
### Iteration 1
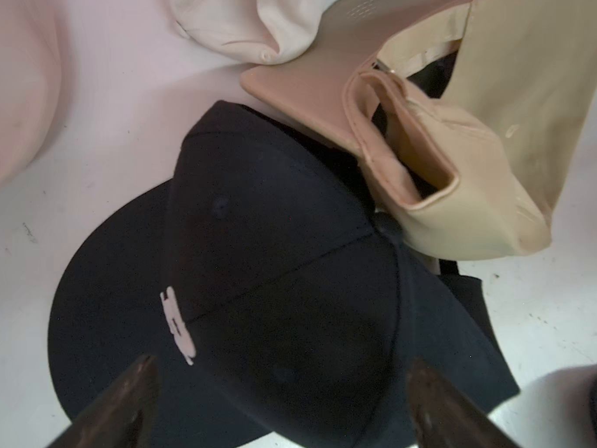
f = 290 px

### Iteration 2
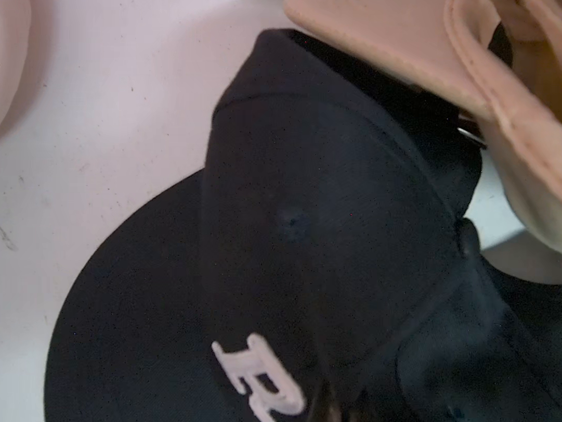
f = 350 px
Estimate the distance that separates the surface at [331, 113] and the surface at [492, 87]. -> 3.8 cm
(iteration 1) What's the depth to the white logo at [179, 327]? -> 11.9 cm
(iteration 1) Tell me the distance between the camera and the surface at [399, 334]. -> 10.5 cm
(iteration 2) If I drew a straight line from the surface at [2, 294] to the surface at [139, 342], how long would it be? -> 7.9 cm
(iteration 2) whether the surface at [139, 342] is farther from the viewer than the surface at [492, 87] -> Yep
